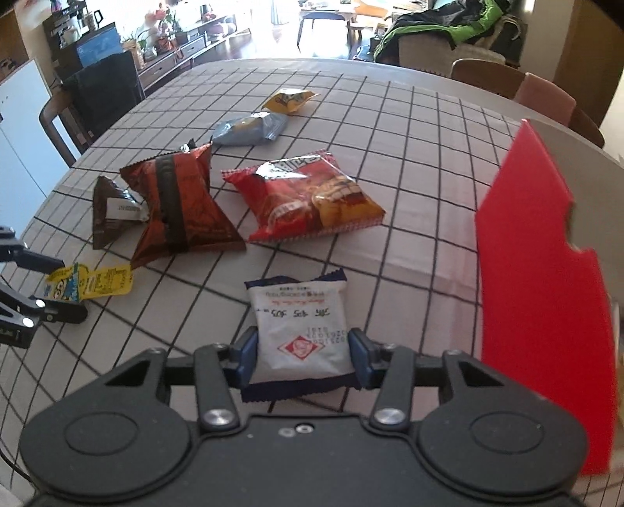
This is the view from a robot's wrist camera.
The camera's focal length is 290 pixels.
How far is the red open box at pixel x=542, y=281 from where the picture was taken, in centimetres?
The red open box at pixel x=542, y=281 sits about 10.9 centimetres away.
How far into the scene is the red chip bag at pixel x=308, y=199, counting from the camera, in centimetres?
19.1 centimetres or so.
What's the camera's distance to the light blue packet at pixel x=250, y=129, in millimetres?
Its depth is about 286 millimetres.
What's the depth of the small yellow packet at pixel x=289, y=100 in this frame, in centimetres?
Depth: 31.3 centimetres.
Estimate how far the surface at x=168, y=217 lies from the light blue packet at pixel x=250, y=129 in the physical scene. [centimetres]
My estimate is 15.5 centimetres.
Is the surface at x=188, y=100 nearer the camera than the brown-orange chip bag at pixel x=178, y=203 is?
Nope
